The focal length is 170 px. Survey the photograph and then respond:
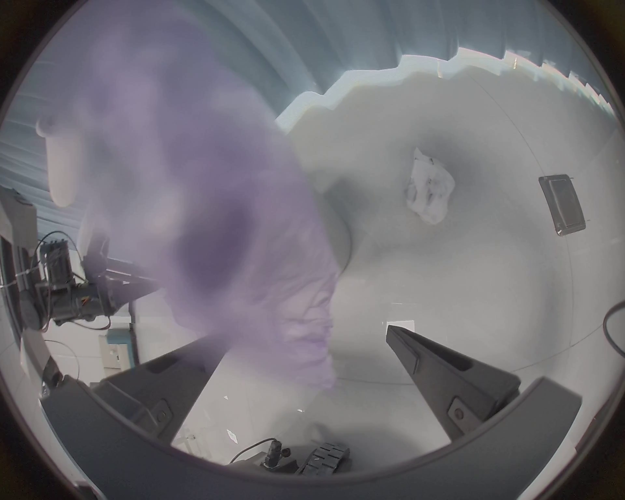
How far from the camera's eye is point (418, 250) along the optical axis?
26.1cm

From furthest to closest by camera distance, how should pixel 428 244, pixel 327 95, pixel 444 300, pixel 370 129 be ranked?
pixel 327 95 → pixel 370 129 → pixel 428 244 → pixel 444 300

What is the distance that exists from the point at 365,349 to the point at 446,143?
1.418 ft

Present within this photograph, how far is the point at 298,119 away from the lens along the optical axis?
0.479 m

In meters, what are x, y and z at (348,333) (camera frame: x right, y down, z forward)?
(0.069, 0.155, 0.291)

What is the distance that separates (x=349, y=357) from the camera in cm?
27.9

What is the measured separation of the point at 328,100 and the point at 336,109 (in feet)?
0.240

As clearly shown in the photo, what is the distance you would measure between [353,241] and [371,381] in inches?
10.52

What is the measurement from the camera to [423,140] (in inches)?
10.88

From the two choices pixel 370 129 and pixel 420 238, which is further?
pixel 370 129

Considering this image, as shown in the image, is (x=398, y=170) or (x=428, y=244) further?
(x=398, y=170)

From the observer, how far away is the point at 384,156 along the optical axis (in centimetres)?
31.7

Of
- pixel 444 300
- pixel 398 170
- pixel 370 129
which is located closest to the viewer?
pixel 444 300

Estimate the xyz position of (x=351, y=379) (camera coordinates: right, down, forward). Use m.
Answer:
(0.075, 0.246, 0.267)

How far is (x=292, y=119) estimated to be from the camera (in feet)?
1.597

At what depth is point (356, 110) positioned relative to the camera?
1.222 ft

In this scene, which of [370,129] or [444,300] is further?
[370,129]

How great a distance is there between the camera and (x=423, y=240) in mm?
259

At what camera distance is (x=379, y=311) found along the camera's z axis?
0.274 m

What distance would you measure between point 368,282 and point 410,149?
0.288 meters

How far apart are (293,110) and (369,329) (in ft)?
2.218

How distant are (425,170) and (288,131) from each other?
0.466 m

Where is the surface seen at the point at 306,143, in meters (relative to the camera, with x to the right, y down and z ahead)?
(-0.014, -0.301, 0.433)
